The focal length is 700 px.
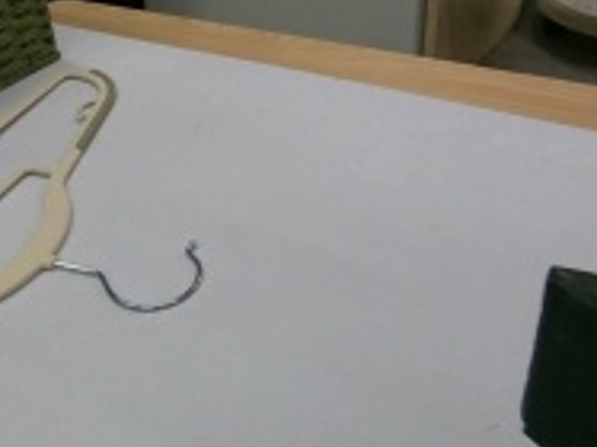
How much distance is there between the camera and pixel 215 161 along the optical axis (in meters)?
0.408

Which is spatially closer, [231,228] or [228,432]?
[228,432]

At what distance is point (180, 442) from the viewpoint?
250 mm

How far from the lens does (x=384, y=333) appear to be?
0.296 metres

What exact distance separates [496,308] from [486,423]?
0.060m

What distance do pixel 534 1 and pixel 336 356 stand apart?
6.465ft

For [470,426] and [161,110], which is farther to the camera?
[161,110]

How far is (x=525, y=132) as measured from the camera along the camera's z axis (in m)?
0.422

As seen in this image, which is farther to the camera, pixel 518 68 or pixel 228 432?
pixel 518 68

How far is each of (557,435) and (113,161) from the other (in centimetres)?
35.2

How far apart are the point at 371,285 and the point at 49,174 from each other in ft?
0.671

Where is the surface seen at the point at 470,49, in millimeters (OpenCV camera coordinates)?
(393, -410, 1780)

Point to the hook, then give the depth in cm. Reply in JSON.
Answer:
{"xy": [148, 308], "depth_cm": 30.7}

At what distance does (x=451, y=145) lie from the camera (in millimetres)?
412

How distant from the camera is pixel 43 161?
0.416m

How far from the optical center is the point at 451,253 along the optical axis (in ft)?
1.106

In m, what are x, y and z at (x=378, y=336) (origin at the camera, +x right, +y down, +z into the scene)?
(0.031, 0.047, 0.295)

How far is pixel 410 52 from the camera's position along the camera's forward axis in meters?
1.590
